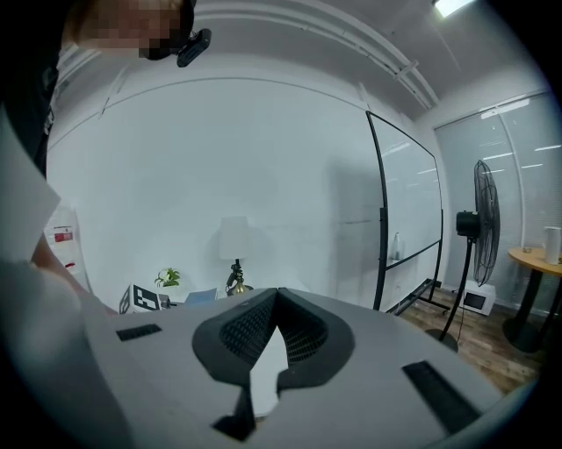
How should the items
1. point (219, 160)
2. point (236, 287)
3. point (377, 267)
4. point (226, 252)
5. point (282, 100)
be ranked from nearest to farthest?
point (226, 252)
point (236, 287)
point (219, 160)
point (282, 100)
point (377, 267)

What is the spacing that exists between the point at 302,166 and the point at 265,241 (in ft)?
1.677

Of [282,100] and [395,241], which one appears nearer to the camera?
[395,241]

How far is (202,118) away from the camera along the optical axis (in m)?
0.622

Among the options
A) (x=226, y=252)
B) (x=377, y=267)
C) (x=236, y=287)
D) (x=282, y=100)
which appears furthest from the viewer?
(x=377, y=267)

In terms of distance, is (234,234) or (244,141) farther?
(244,141)

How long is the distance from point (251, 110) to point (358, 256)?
1.281 metres

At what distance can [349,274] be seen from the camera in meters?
0.890

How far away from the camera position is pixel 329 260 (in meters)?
0.837

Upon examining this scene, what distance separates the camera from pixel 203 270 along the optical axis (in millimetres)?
635

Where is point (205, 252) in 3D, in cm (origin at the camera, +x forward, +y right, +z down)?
(64.2, -40.4, 15.8)

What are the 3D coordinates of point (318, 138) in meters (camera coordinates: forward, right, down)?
(0.819, 0.262, -0.593)

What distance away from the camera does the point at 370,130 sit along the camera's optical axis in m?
0.978

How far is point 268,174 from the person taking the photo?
0.728m

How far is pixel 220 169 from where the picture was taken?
66.2 cm

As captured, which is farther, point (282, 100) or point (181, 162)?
point (282, 100)

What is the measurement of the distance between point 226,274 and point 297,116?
3.672 feet

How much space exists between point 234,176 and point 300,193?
15.55 inches

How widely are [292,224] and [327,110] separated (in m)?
0.963

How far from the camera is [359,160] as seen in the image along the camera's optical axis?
0.917 m

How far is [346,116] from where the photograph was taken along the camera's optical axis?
2.963ft

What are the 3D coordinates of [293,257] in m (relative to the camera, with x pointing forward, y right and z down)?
(0.767, 0.076, 0.207)

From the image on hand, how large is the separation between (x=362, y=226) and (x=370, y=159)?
60.1 centimetres
